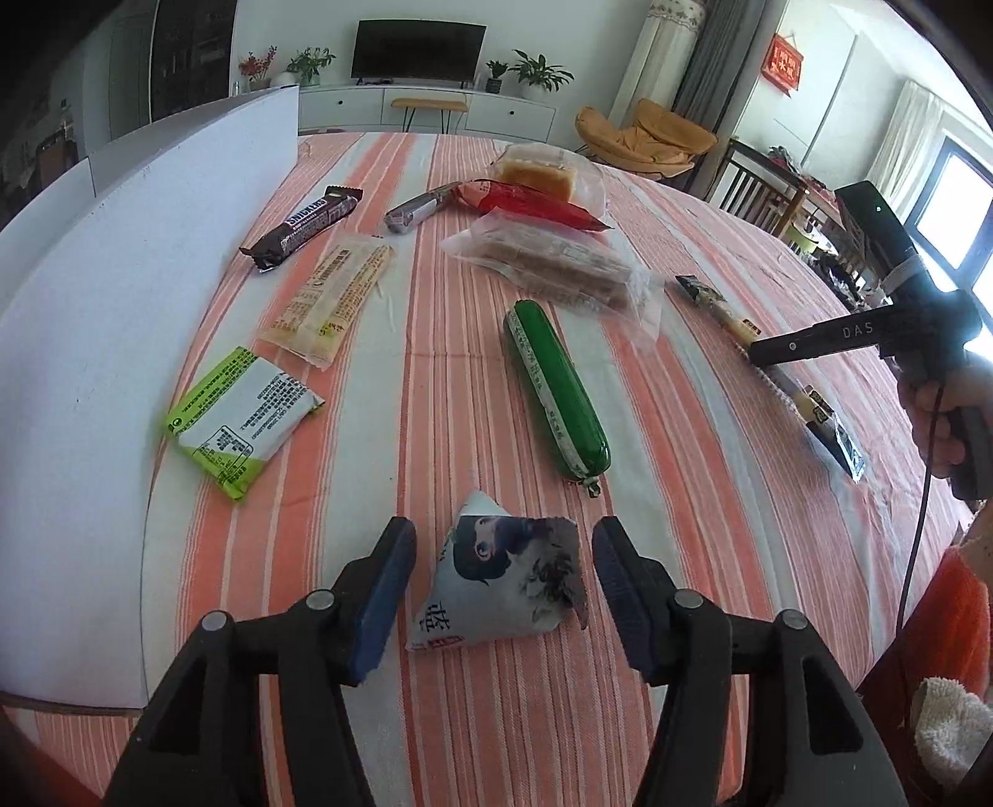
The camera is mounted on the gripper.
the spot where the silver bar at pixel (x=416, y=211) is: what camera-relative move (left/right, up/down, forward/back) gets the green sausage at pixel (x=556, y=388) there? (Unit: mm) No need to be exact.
left 82, up 134 and forward 77

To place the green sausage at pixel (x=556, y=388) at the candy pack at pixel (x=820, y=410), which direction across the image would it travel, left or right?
right

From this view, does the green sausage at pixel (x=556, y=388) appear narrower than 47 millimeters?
yes

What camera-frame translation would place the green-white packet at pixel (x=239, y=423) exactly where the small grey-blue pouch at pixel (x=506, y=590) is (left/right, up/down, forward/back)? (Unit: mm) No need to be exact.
right 101, down 48 and back 18

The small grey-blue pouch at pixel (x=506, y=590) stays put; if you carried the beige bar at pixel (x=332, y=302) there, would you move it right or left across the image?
right

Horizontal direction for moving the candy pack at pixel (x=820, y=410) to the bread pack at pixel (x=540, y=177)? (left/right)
left

